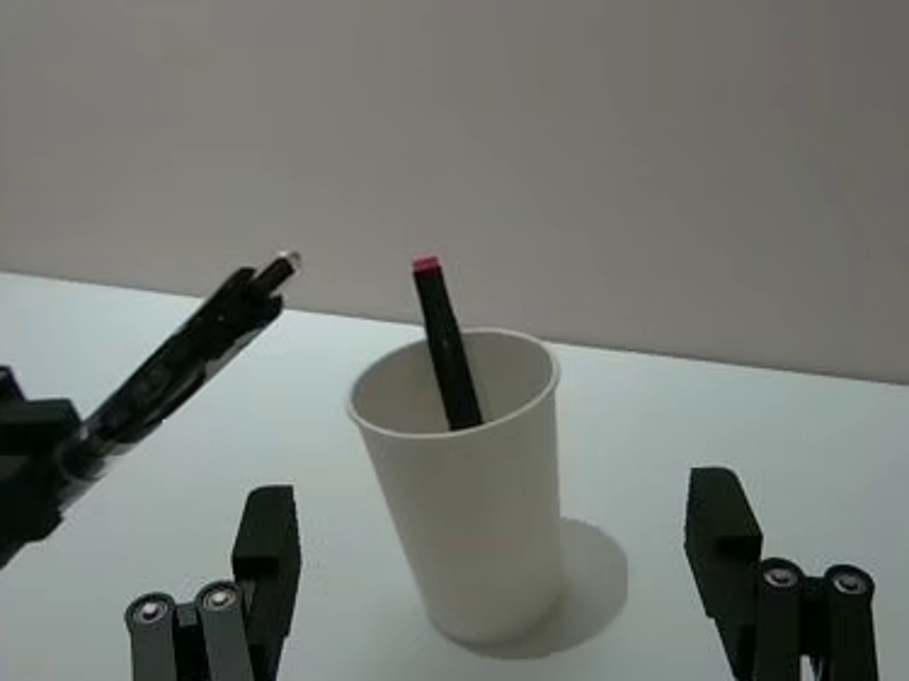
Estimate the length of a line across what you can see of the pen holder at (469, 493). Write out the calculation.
Actual size ≈ 7.2 cm
Opposite edges: (382, 488), (559, 486)
Size in pixels = sqrt((559 - 382)^2 + (488 - 486)^2) = 177 px
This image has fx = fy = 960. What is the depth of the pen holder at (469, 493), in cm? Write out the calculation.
Depth = focal length * actual size / size in pixels = 960 * 7.2 / 177 = 39.1 cm
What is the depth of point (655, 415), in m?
0.546
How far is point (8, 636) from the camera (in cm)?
47.0
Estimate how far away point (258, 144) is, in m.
0.718
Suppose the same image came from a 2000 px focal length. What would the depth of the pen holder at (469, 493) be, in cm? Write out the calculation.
Depth = focal length * actual size / size in pixels = 2000 * 7.2 / 177 = 81.4 cm
